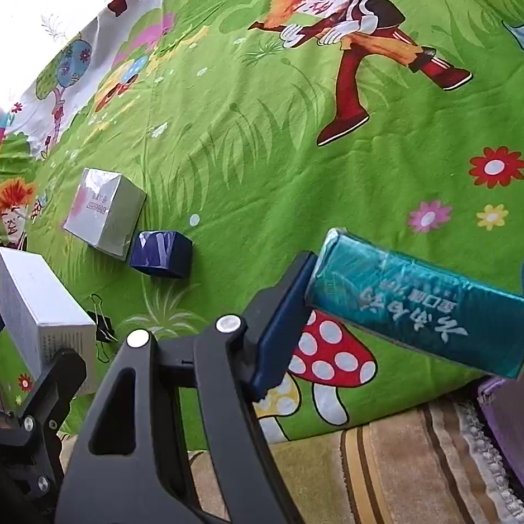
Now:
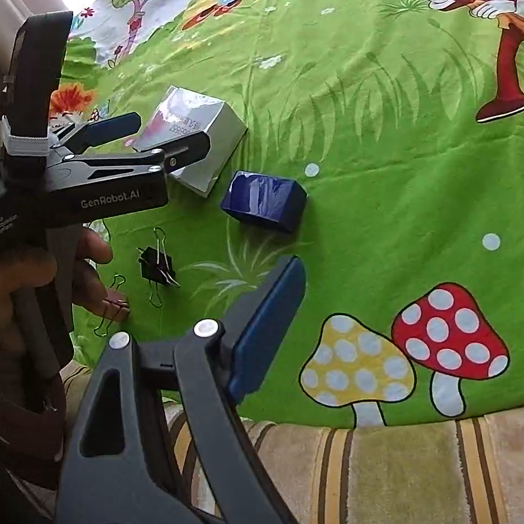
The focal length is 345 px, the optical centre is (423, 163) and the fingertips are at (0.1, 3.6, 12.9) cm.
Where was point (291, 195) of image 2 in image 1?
[175, 245]
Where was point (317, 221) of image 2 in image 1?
[202, 264]
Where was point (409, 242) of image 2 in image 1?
[271, 268]
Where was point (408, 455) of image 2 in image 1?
[297, 469]
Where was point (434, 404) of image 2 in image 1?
[320, 414]
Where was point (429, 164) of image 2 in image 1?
[280, 195]
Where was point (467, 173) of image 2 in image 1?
[311, 196]
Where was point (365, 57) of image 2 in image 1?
[229, 108]
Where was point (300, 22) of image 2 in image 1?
[181, 87]
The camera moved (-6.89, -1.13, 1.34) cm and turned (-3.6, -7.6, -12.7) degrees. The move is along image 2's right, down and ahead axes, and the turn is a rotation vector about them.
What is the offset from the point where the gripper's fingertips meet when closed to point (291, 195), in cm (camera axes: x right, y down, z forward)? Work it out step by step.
In image 1: (175, 245)
Lens distortion: too large to triangulate
Depth ~ 18.9 cm
Right of the camera ~ -7.6 cm
Down from the camera ~ 1.9 cm
From the fingertips = (right, down, depth) - fingertips = (-7.6, 1.9, 18.9) - (0.1, 3.6, 12.9) = (-7.7, -1.7, 6.0) cm
Between the fingers? no
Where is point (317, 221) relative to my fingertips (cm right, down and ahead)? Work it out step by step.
In image 1: (202, 264)
Lens distortion: too large to triangulate
Depth ~ 20.1 cm
Right of the camera ~ -6.4 cm
Down from the camera ~ 3.5 cm
From the fingertips = (right, down, depth) - fingertips = (-6.4, 3.5, 20.1) - (0.1, 3.6, 12.9) = (-6.5, -0.1, 7.2) cm
Between the fingers? no
